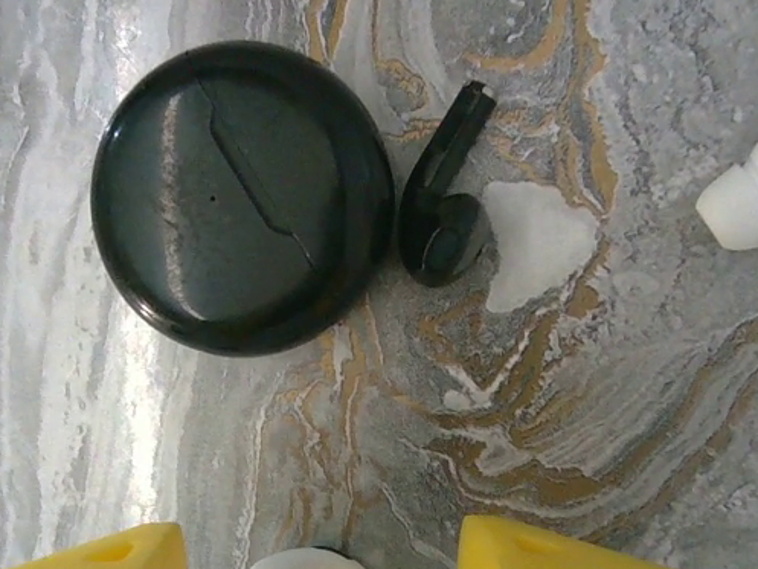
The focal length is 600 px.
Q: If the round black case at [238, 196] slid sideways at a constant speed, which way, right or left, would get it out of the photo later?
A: right
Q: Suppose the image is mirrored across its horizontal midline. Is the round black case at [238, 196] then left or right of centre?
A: left
